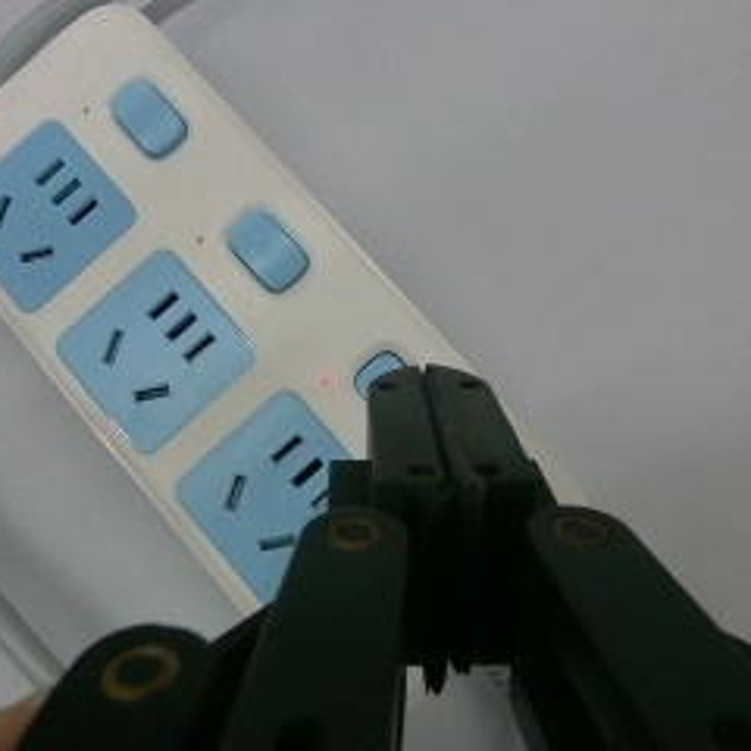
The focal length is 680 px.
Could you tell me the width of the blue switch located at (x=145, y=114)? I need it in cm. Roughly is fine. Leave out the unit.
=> 1
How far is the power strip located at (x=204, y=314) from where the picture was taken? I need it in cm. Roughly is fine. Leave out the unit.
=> 15
